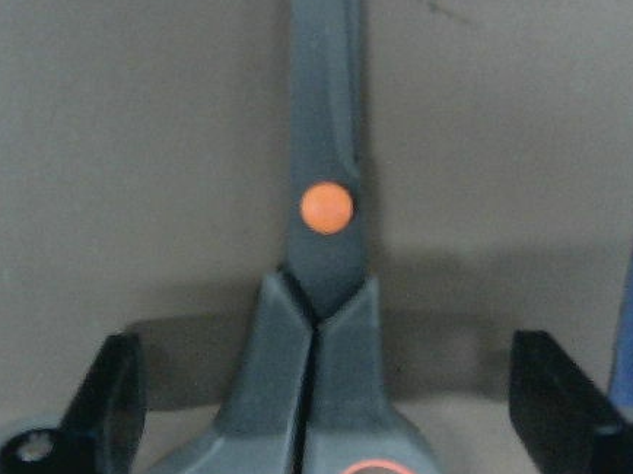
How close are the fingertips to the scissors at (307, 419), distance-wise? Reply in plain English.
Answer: Distance from the fingertips to the scissors at (307, 419): 1.9 cm.
